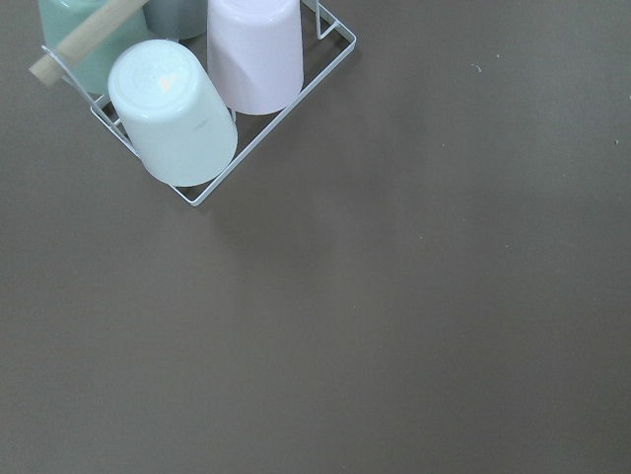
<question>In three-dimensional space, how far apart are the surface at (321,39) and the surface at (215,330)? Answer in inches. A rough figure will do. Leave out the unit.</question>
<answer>12</answer>
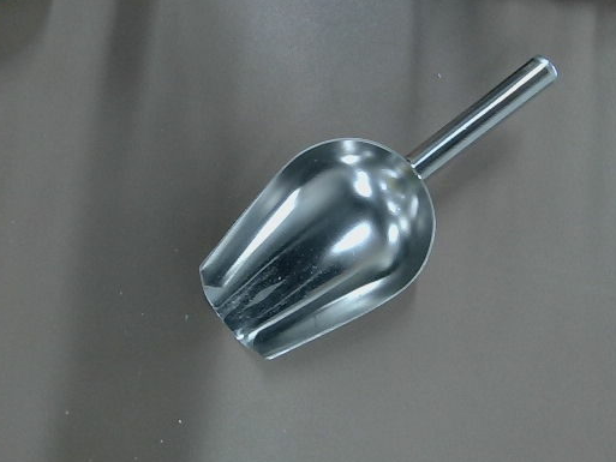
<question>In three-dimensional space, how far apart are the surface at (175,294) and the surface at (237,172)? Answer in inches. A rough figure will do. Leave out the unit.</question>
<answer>3</answer>
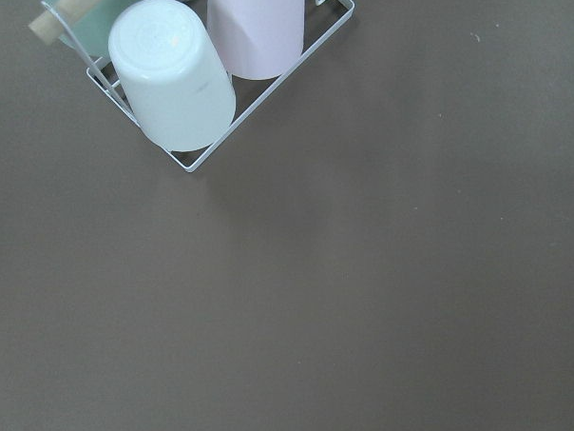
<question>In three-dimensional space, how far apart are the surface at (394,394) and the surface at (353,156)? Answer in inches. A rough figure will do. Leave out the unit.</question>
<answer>9</answer>
